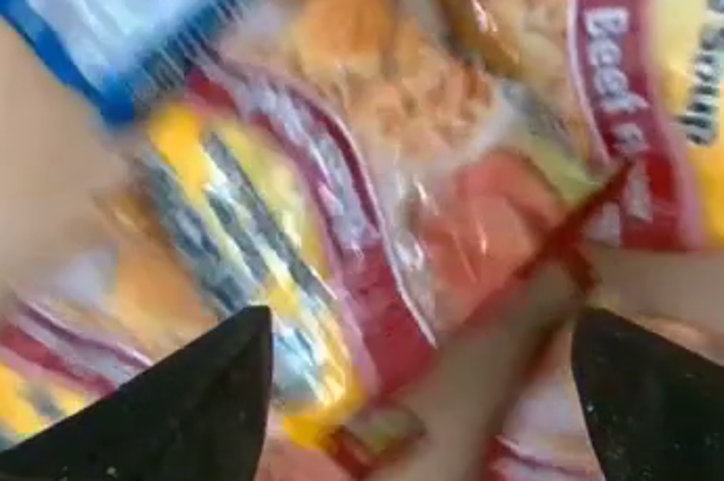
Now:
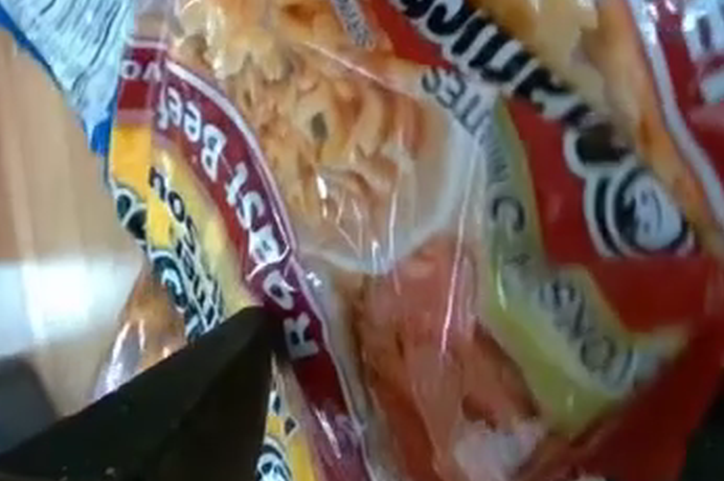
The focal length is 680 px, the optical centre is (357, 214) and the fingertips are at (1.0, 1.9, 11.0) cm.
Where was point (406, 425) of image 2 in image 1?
[447, 255]
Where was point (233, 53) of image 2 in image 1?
[329, 65]
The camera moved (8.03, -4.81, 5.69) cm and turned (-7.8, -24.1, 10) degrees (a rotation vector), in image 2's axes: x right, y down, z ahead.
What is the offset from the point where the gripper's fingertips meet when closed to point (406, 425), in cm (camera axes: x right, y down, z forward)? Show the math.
Same point in image 1: (447, 255)
Lens distortion: small
Without the rotation = (447, 255) rotated by (7.8, 24.1, -10) degrees = (774, 113)
Shift in x = 774 - 406 = 368 px
Pixels from centre = 774 - 357 = 417 px
Depth = (focal length · move right - pixels from centre · move ahead) / shift = (680 · 8.03 - 417 · 5.69) / 368 = (5460.4 - 2372.73) / 368 = 3087.67 / 368 = 8.4 cm
Right of the camera = (x - centre x) · depth / focal length = (406 - 357) · 8.4 / 680 = 0.6 cm
Down from the camera = (y - centre y) · depth / focal length = (425 - 214) · 8.4 / 680 = 2.6 cm
From the fingertips = (right, down, depth) - fingertips = (0.6, 2.6, 8.4) - (1.0, 1.9, 11.0) = (-0.4, 0.7, -2.6) cm
Would the fingertips close on that exact spot? maybe
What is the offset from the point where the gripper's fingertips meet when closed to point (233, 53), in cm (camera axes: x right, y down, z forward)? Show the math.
Same point in image 1: (329, 65)
Lens distortion: small
Without the rotation = (329, 65) rotated by (7.8, 24.1, -10) degrees = (594, -69)
Shift in x = 594 - 233 = 361 px
Pixels from centre = 594 - 357 = 237 px
Depth = (focal length · move right - pixels from centre · move ahead) / shift = (680 · 8.03 - 237 · 5.69) / 361 = (5460.4 - 1348.53) / 361 = 4111.87 / 361 = 11.4 cm
Right of the camera = (x - centre x) · depth / focal length = (233 - 357) · 11.4 / 680 = -2.1 cm
Down from the camera = (y - centre y) · depth / focal length = (53 - 214) · 11.4 / 680 = -2.7 cm
From the fingertips = (right, down, depth) - fingertips = (-2.1, -2.7, 11.4) - (1.0, 1.9, 11.0) = (-3.1, -4.6, 0.4) cm
Would the fingertips close on that exact spot? no
